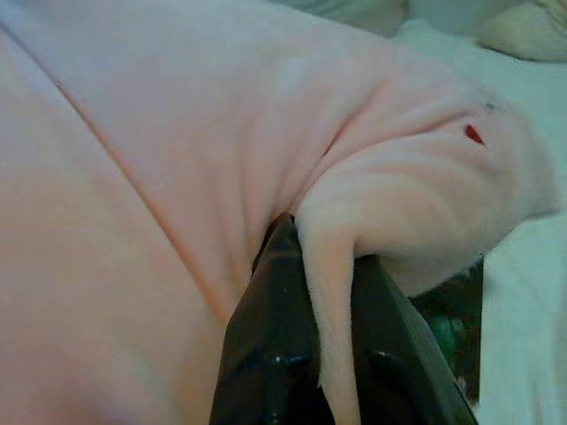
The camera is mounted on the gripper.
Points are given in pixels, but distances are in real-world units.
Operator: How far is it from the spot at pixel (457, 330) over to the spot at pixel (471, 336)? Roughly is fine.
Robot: 1cm
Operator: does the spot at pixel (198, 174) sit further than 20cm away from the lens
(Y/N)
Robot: N
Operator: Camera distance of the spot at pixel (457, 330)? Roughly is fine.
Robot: 29cm
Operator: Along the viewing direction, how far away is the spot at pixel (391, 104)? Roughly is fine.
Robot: 12cm
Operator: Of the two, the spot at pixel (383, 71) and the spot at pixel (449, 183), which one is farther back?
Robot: the spot at pixel (383, 71)
